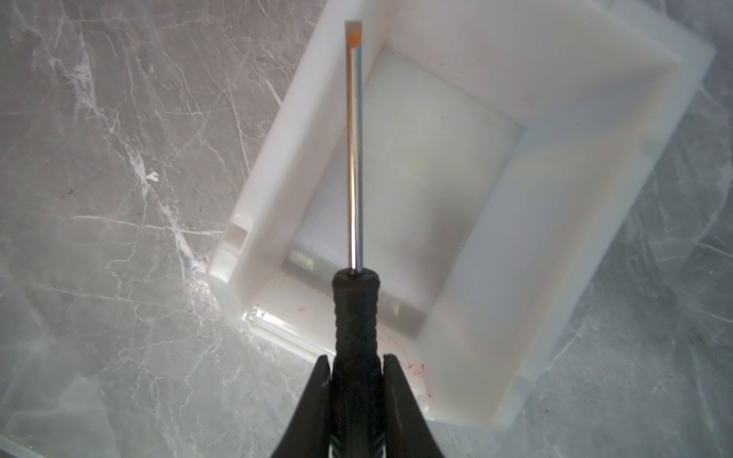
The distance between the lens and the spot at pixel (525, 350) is 93 mm.
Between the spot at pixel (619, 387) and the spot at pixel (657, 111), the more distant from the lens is the spot at pixel (619, 387).
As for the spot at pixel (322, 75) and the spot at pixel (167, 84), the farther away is the spot at pixel (167, 84).
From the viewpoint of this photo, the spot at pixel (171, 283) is 167 mm away.
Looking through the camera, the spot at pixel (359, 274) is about 85 mm away.
